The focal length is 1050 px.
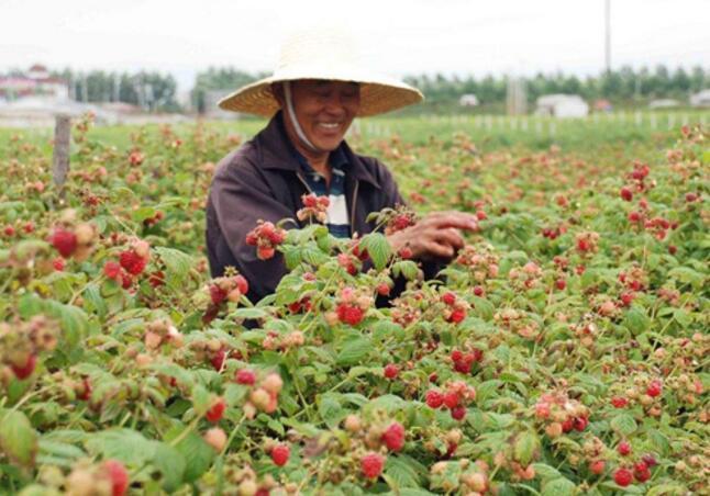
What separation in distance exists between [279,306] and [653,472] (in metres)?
0.97

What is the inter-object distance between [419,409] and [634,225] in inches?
82.5

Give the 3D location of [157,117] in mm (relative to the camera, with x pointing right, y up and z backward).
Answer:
(-11133, 7349, -59312)

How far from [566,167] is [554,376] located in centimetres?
715

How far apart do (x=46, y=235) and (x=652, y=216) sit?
2941 mm

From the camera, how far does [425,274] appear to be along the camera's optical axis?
12.1ft

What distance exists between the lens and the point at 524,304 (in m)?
2.96

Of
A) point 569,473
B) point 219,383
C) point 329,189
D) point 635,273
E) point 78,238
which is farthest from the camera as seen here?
point 329,189

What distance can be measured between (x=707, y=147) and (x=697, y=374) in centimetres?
271

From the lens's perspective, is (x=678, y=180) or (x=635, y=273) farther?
(x=678, y=180)

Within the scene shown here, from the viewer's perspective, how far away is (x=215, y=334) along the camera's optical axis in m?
1.91

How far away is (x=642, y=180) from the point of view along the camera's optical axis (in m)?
4.26

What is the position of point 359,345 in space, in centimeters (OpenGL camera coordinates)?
(1, -20, -219)

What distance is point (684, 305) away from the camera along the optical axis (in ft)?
11.2

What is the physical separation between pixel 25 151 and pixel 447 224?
4.09 metres

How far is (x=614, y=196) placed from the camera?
4680mm

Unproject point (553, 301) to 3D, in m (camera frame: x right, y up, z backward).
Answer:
(0.62, -0.17, -3.28)

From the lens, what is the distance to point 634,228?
394cm

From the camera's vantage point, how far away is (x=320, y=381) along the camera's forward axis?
207 cm

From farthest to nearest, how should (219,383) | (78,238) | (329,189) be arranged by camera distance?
(329,189) > (219,383) > (78,238)

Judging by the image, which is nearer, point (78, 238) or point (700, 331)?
point (78, 238)

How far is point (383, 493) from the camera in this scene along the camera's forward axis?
1.89 meters

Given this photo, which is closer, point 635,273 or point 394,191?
point 635,273
